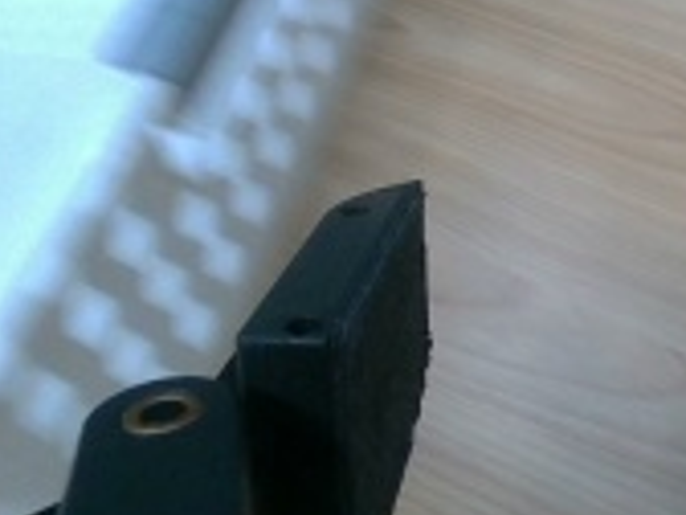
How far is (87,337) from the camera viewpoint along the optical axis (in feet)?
0.55

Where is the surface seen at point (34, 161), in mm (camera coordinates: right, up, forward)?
(-78, 26, 256)

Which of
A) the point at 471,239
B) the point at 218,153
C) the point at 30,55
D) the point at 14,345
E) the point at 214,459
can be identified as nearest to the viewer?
the point at 214,459

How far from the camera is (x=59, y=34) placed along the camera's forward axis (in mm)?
282

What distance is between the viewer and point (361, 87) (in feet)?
0.79

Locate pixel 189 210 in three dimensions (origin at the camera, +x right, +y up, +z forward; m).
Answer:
(-0.028, 0.009, 0.182)

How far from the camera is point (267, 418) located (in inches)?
2.97

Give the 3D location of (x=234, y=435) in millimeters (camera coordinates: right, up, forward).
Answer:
(-7, -13, 70)

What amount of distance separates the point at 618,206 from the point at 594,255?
15 mm

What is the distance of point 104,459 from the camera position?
69mm

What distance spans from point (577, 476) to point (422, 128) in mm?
98

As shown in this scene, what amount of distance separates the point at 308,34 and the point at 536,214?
0.225 ft

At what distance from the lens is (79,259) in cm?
16.0

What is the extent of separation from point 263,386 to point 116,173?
96 millimetres

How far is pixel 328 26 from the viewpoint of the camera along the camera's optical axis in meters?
0.22

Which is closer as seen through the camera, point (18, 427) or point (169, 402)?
point (169, 402)

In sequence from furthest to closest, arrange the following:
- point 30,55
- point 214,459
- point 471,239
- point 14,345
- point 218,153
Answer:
point 30,55 > point 471,239 > point 218,153 > point 14,345 > point 214,459

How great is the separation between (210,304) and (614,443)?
88 mm

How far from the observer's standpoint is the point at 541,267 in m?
0.20

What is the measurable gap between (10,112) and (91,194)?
0.405ft

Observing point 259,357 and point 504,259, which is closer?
point 259,357

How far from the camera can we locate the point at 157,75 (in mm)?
164

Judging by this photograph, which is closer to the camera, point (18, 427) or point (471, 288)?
point (18, 427)
